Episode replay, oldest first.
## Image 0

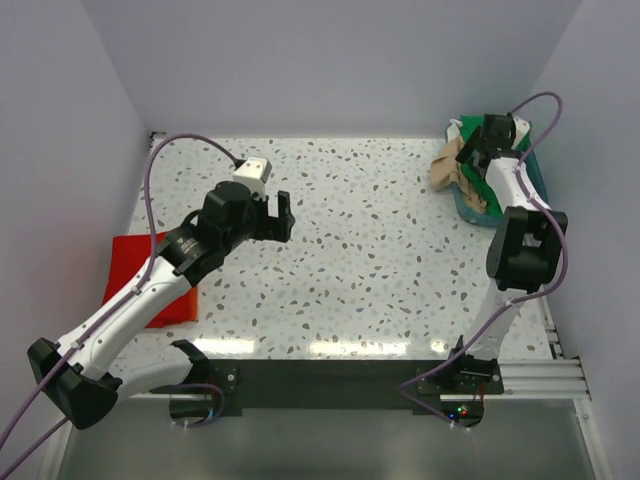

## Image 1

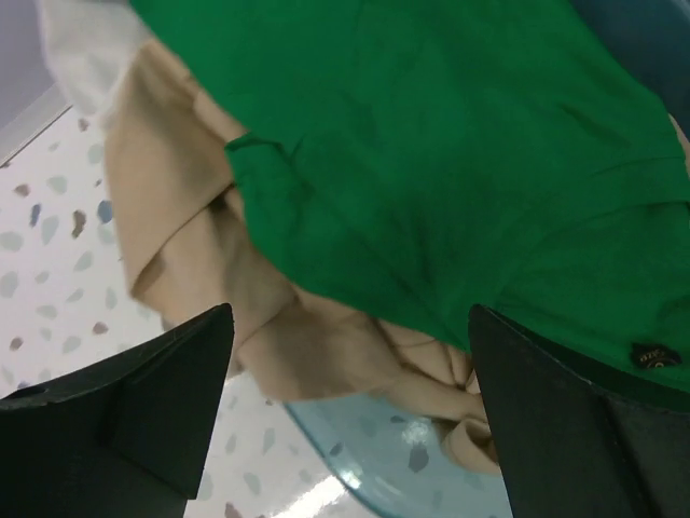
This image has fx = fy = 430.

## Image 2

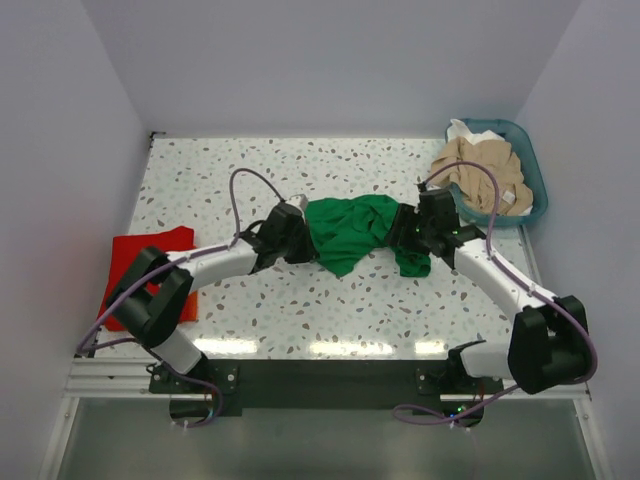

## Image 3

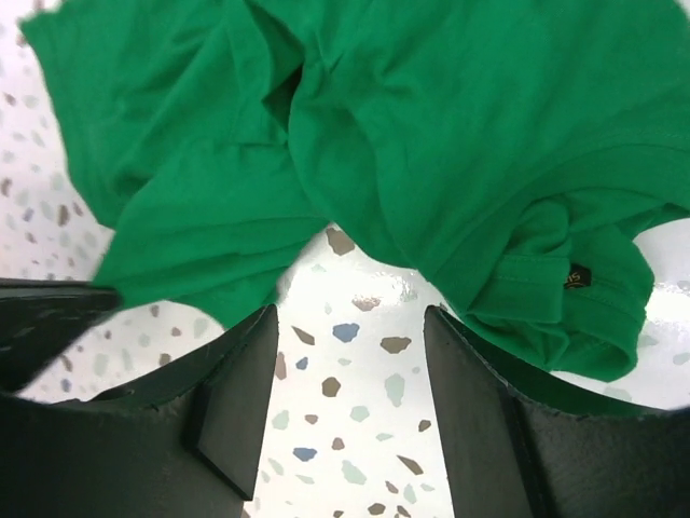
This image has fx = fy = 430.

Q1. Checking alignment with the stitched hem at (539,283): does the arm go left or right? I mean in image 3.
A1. To line up with the stitched hem at (539,283), the gripper must shift right.

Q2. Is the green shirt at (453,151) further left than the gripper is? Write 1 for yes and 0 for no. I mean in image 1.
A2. 0

